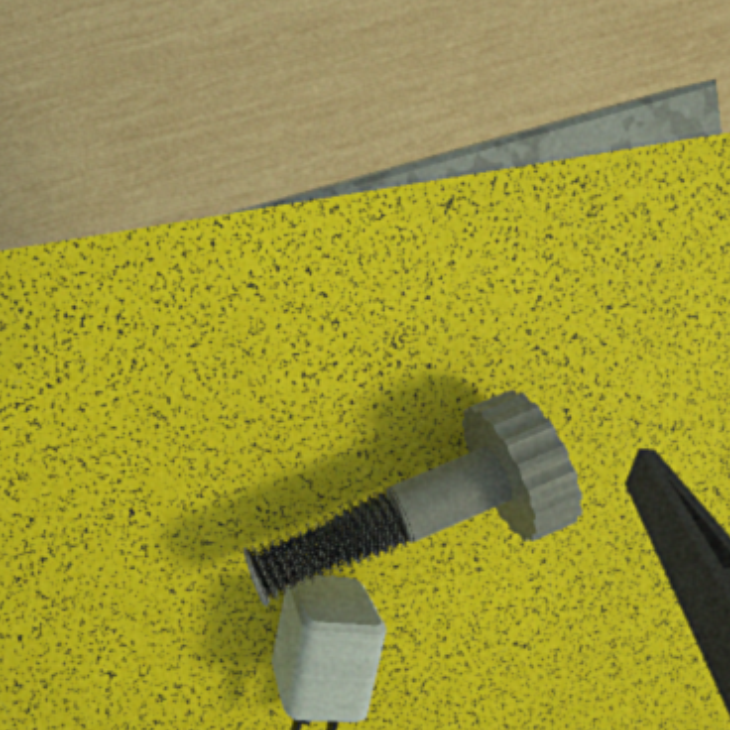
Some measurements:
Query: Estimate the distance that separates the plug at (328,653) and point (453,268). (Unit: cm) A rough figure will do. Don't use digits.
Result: Thirteen centimetres
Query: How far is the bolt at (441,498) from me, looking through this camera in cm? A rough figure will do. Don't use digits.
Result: Twenty-three centimetres
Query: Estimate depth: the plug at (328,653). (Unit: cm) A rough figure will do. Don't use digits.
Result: Twenty-three centimetres
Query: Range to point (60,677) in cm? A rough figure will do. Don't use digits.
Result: Twenty-four centimetres
